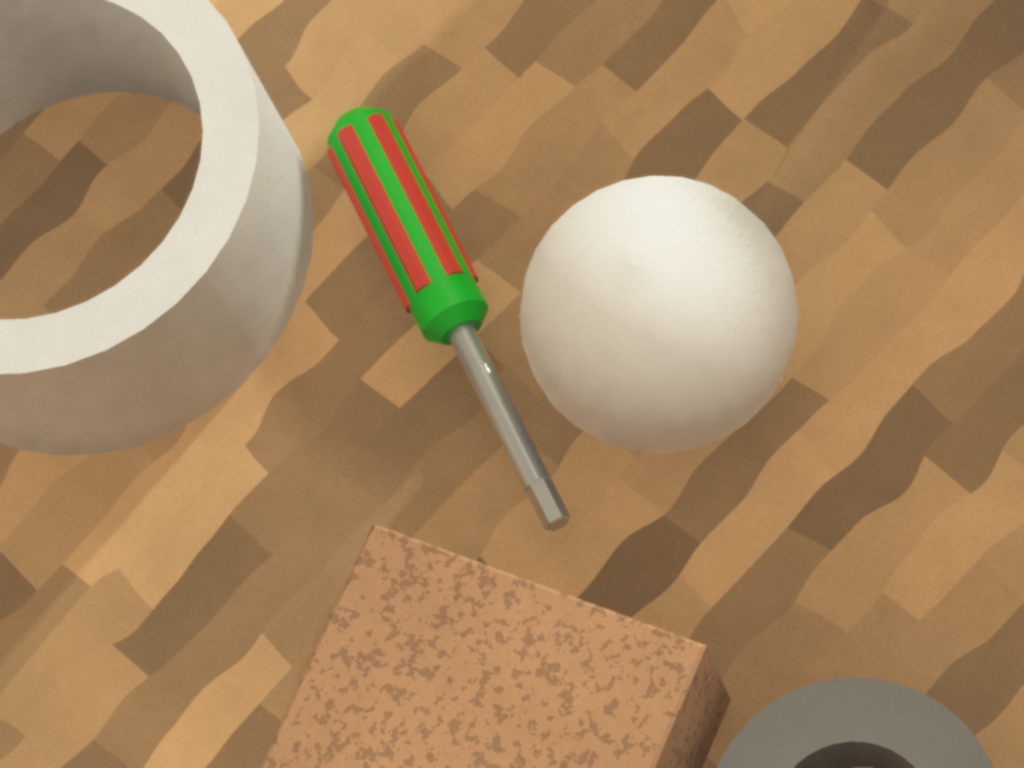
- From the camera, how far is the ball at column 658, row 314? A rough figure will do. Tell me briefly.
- Close to 653 millimetres.
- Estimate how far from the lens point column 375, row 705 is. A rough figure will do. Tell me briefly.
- 650 millimetres or so.
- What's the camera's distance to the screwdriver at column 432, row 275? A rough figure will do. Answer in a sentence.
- The depth is 708 millimetres.
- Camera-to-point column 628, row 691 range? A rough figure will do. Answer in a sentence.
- It's roughly 641 millimetres from the lens.
